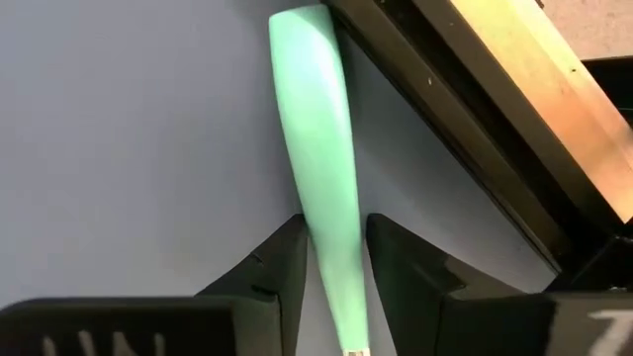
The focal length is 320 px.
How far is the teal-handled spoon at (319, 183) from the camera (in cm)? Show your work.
Real size ≈ 1.7 cm
Opposite edges: (297, 188), (356, 177)
Size in pixels = sqrt((356 - 297)^2 + (188 - 177)^2) = 60 px
Depth = focal length * real size / size in pixels = 320 * 1.7 / 60 = 9.1 cm
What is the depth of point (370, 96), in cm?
8.7
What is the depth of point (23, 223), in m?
0.107
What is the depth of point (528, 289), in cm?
9.8
